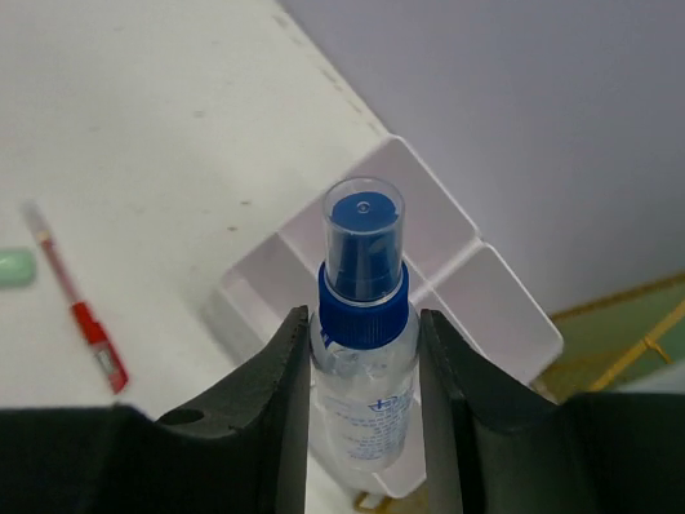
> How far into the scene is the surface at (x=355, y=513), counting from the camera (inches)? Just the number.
15.2
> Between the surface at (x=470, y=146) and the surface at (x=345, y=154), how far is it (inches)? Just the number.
4.7
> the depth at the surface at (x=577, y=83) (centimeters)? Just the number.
37.4
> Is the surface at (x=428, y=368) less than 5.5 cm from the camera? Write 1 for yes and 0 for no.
0
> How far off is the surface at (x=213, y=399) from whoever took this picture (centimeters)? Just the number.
8.5
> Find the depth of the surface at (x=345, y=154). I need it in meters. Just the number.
0.493
